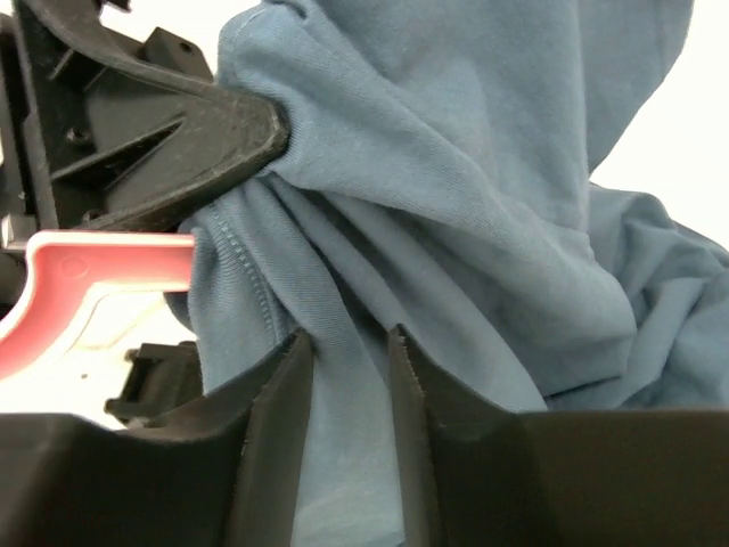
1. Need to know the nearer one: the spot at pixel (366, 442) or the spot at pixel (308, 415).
the spot at pixel (308, 415)
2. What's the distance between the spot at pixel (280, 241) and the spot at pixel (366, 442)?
7.2 cm
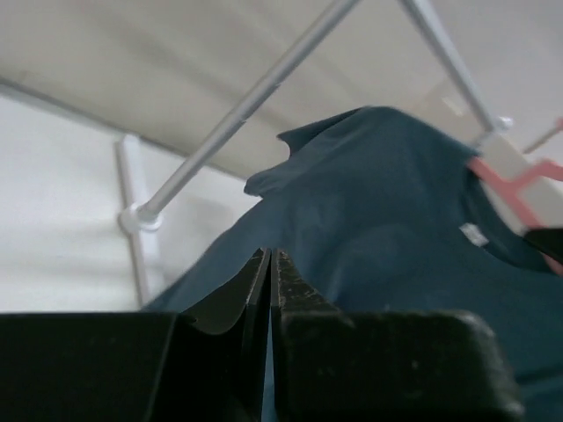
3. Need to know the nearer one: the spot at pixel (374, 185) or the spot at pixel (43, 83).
the spot at pixel (374, 185)
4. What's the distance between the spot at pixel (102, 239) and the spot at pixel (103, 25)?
33.1 cm
